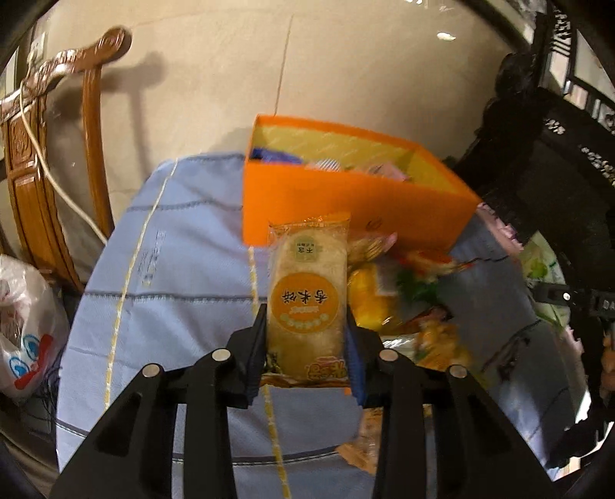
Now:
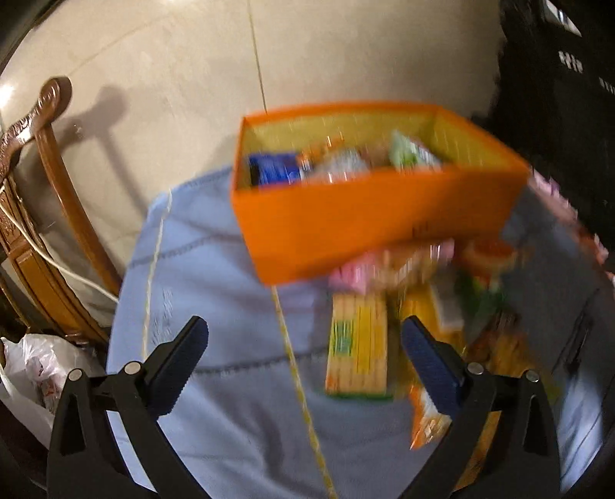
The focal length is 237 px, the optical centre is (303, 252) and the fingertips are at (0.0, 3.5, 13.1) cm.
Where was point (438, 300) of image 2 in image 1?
[379, 274]
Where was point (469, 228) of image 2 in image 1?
[419, 236]
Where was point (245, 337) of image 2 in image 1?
[220, 278]
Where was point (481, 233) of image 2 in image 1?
[428, 244]
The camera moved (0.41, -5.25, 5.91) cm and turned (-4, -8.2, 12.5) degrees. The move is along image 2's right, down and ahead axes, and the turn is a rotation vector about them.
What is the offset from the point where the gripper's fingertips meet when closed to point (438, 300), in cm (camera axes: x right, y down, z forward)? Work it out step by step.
Same point in image 1: (379, 274)
Lens distortion: too large to triangulate
Depth ≈ 16.4 cm
Right of the camera ≈ 10.7 cm
Down from the camera ≈ 3.8 cm
From the fingertips = (right, down, depth) − fingertips = (10.7, 3.8, 16.4) − (0.0, 3.5, 13.1) = (10.7, 0.3, 3.3) cm
Between the fingers? no
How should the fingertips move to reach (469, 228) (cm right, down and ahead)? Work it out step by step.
Same point in image 1: (419, 236)
Lens distortion: significant, but it mostly cancels in the depth
Corrected for the turn = (419, 236) rotated by (4, 8.2, -12.5) degrees = (457, 186)
Parallax in y = 186 − 228 = -42 px
Pixels from centre = 186 − 252 = -66 px
Depth = (focal length × move down − pixels from centre × move ahead) ÷ parallax = (237 × (-5.25) − (-66) × 5.91) ÷ (-42) = (-1244.25 − (-390.06)) ÷ (-42) = -854.19 ÷ (-42) = 20.3 cm
Right of the camera ≈ 17.4 cm
Down from the camera ≈ -2.6 cm
From the fingertips = (right, down, depth) − fingertips = (17.4, -2.6, 20.3) − (0.0, 3.5, 13.1) = (17.4, -6.1, 7.2) cm
Between the fingers? no
